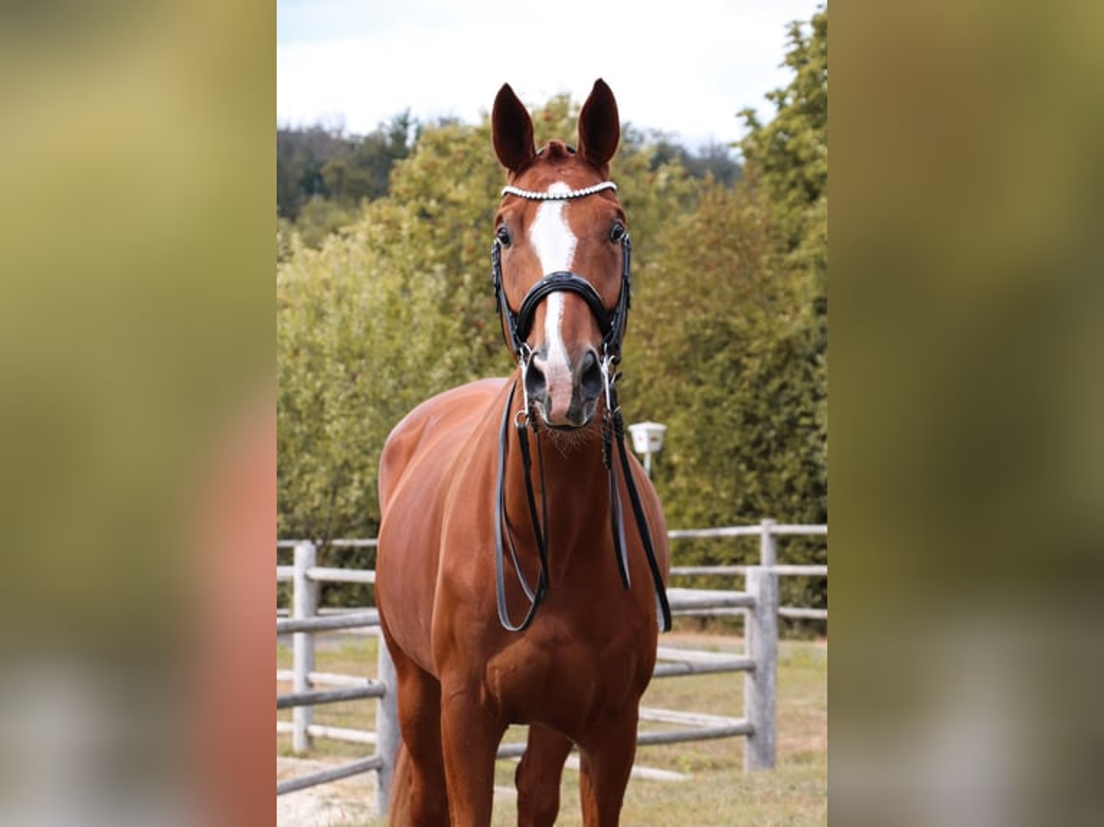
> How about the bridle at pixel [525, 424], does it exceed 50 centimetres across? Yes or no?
No.
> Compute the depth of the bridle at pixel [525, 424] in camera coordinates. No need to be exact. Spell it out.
Three hundred eighty-seven centimetres.
